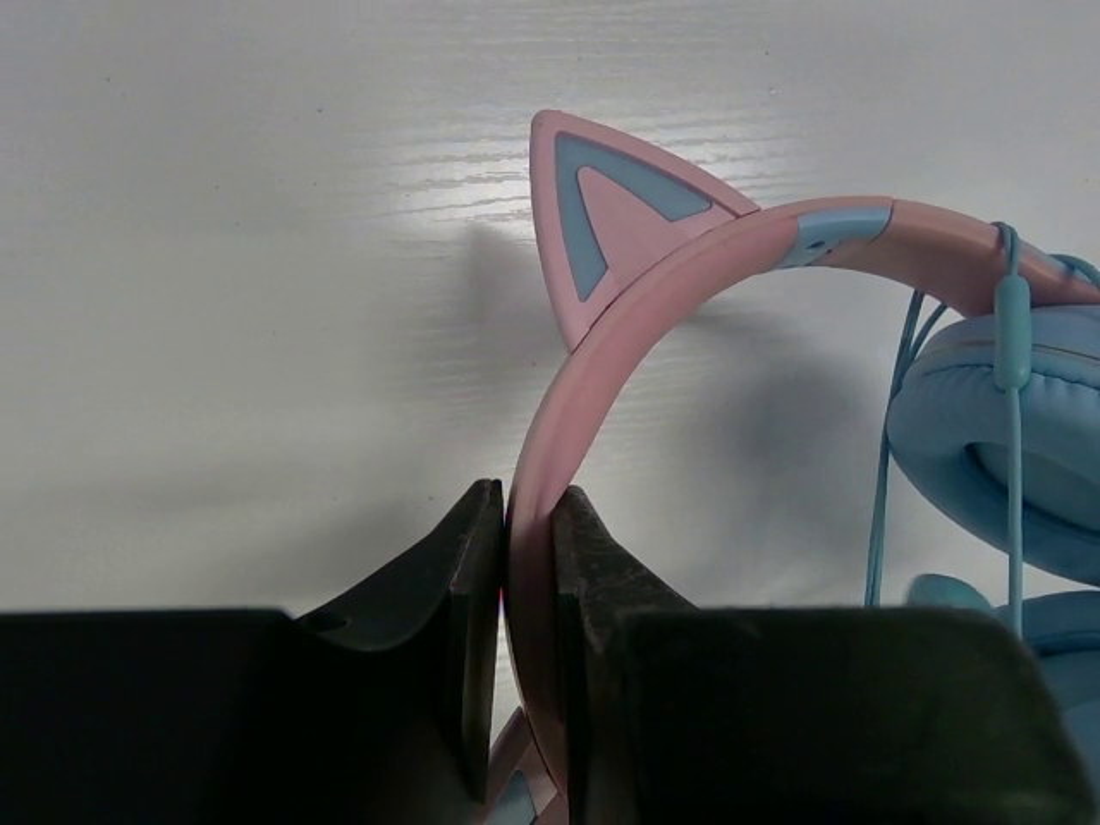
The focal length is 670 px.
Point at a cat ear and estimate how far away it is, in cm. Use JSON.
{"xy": [616, 201], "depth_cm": 14.1}
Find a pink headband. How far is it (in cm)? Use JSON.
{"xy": [643, 236], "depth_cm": 14.0}
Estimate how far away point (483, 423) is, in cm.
20.5
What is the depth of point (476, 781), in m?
0.098
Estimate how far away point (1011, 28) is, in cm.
23.5
